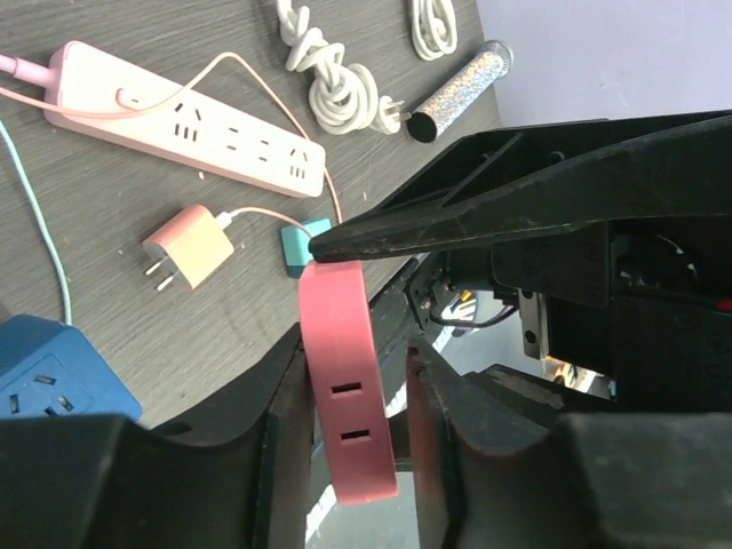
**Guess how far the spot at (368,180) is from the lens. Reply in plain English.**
The spot at (368,180) appears at a camera distance of 51.1 cm.

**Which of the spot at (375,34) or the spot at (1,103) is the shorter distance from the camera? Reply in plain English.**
From the camera's viewpoint, the closer of the spot at (375,34) and the spot at (1,103) is the spot at (1,103).

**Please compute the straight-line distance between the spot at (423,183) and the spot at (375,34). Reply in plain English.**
From the spot at (423,183) to the spot at (375,34) it is 40.4 cm.

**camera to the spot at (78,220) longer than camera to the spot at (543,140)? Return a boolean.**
true

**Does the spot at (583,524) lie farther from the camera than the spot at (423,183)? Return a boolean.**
false

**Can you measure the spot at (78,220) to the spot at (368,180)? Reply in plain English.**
distance from the spot at (78,220) to the spot at (368,180) is roughly 28.4 cm

